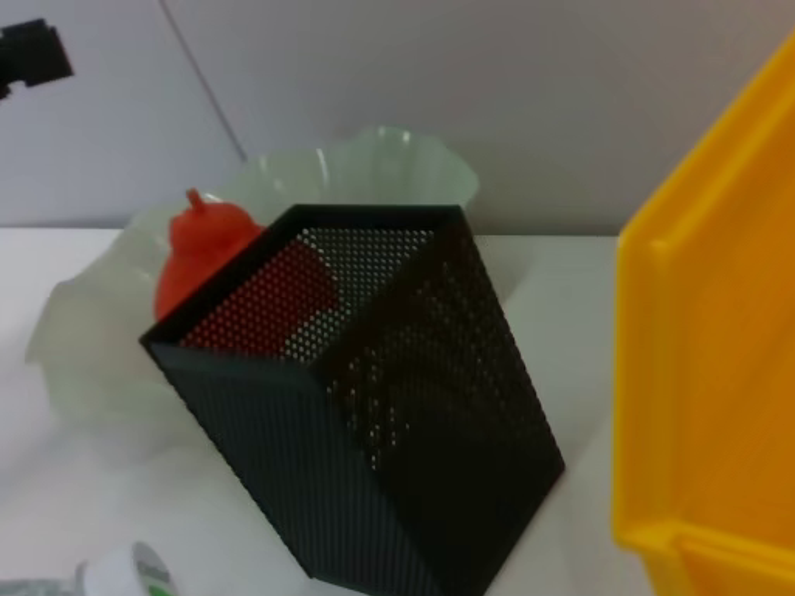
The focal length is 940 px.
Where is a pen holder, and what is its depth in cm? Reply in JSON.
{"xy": [346, 363], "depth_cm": 24.0}
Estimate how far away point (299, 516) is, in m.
0.30
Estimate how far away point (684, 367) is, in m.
0.21
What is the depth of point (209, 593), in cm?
34.1
